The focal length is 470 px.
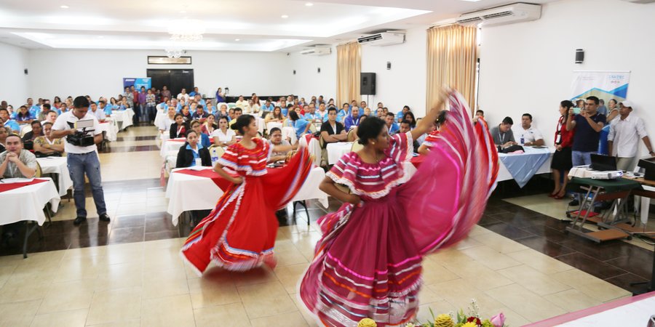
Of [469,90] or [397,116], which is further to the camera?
[397,116]

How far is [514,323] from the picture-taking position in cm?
347

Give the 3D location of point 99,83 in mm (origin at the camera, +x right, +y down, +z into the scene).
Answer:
(-10133, -3571, 20656)

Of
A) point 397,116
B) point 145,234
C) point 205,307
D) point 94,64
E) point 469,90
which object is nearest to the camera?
point 205,307

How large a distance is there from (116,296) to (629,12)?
7601mm

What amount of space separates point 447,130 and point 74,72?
21297 millimetres

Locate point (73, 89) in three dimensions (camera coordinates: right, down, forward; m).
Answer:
(-11.11, -3.27, 20.38)

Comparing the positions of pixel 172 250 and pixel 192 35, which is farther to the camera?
pixel 192 35

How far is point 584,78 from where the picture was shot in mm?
7547

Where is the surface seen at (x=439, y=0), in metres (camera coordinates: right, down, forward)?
(1.86, -2.72, 7.75)

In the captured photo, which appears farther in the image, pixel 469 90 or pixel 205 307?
pixel 469 90

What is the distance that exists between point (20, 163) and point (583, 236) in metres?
6.39

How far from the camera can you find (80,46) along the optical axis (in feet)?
64.5

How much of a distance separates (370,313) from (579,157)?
5531mm

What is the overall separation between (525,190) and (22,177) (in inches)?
285

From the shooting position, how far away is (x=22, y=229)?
555 cm

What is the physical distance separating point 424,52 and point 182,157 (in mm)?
7573

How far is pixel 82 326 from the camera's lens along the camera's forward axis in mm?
3404

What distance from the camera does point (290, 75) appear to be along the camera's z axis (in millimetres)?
23219

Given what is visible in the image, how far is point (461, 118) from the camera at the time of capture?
9.28 ft

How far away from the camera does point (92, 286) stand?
4082 millimetres

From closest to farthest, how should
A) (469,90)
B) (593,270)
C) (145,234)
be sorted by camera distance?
(593,270), (145,234), (469,90)

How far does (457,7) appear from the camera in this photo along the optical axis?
8609 mm
